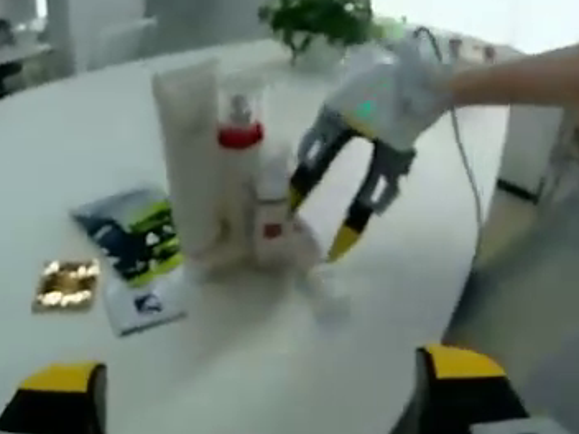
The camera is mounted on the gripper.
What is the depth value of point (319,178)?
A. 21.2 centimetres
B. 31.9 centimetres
B
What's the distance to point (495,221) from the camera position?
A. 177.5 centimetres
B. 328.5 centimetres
A
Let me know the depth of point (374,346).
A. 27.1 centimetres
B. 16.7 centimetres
A
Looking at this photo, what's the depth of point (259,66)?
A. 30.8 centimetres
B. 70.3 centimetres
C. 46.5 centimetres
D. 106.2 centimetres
D
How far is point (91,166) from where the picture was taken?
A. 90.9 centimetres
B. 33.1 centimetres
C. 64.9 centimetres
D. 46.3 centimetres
D
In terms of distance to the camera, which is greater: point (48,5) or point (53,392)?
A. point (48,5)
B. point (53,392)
A
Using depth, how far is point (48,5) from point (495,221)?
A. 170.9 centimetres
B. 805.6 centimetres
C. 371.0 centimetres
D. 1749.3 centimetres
C
